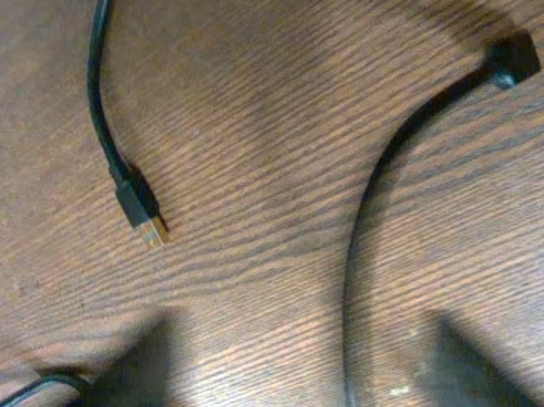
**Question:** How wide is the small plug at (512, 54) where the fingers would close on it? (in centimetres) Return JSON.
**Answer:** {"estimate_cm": 1.5}

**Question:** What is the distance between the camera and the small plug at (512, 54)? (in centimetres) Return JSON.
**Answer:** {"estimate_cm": 16.5}

